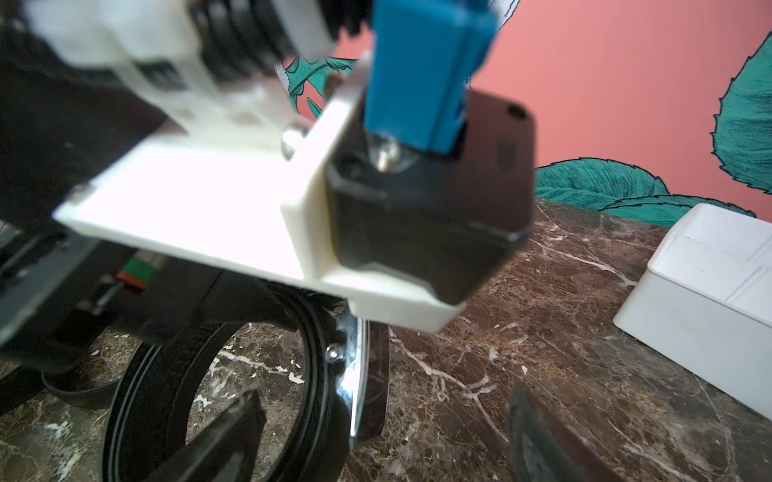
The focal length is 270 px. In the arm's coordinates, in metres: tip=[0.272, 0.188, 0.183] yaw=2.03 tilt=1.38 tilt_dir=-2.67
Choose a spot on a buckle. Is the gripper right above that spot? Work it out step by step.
Buckle: at (360, 376)
Where the gripper would land: (384, 401)
Offset right in the picture ≈ -0.008 m
Offset up in the picture ≈ 0.006 m
Picture right, in the arm's axes = (cos(yaw), sin(yaw)) = (cos(2.03), sin(2.03)) = (-0.443, 0.896)
Picture up, in the arm's axes = (-sin(yaw), cos(yaw)) = (-0.896, -0.443)
Move = offset right · picture right + offset up · picture up = -0.008 · (-0.443, 0.896) + 0.006 · (-0.896, -0.443) = (-0.002, -0.010) m
Goal = tip + move = (0.272, 0.188) + (-0.002, -0.010) = (0.270, 0.178) m
Distance to move = √((-0.002)² + (-0.010)²) = 0.010 m
Lined up (within 0.02 m)? 0.010 < 0.02, so yes
